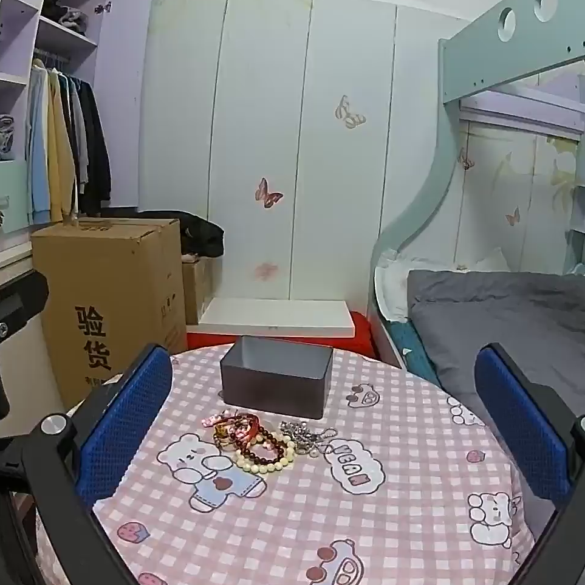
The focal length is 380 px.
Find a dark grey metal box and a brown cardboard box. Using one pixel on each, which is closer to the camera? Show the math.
Dark grey metal box: pixel (284, 377), depth ≈ 45.5 cm
Brown cardboard box: pixel (200, 276), depth ≈ 144.9 cm
Comparison: 45.5 < 144.9
Closer to the camera: dark grey metal box
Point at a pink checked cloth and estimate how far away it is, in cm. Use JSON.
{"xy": [399, 531], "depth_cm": 27.6}
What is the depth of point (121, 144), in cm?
147.7
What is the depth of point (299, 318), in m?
1.549
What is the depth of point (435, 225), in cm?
172.2
